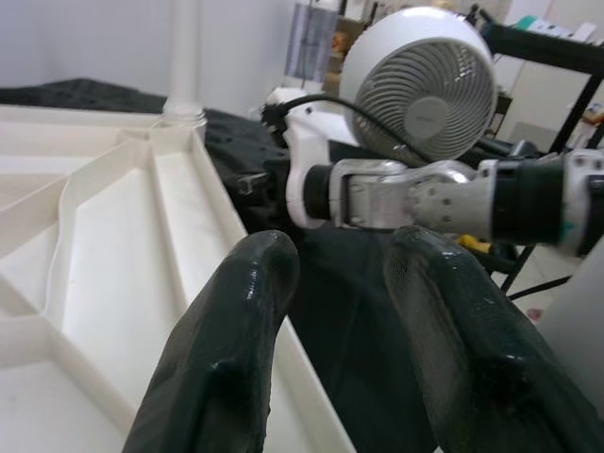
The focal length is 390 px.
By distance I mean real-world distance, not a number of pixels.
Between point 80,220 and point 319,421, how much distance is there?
0.779ft

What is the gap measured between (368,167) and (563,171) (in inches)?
5.46

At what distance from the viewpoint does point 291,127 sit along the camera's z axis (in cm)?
34.5

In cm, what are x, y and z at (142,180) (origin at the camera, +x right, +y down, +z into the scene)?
(-15.7, -4.5, 37.0)

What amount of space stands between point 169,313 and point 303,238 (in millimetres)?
162

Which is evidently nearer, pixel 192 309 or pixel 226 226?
pixel 192 309

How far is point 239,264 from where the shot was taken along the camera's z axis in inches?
2.89

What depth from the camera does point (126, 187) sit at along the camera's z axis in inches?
13.92

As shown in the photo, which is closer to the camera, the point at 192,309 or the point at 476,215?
the point at 192,309

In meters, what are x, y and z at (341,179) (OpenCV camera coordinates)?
(0.031, -0.041, 0.328)

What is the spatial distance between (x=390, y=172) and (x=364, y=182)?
0.88 inches

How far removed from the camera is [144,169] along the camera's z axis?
0.393 meters

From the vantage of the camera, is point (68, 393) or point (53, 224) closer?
point (68, 393)

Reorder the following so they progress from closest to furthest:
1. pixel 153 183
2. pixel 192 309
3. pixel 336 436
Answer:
pixel 192 309 < pixel 336 436 < pixel 153 183

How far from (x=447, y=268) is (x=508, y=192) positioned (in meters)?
0.222

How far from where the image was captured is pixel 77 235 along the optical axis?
27.6cm

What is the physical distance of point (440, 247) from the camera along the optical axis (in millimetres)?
81

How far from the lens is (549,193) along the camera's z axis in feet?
0.807

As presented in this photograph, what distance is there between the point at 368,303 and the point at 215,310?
242 millimetres

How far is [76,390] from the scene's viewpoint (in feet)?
0.572

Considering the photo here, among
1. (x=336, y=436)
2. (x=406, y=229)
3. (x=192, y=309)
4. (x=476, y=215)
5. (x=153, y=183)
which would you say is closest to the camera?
(x=192, y=309)

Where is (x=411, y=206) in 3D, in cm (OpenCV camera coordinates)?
(8.4, -1.7, 30.1)

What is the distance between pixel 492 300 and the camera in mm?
67
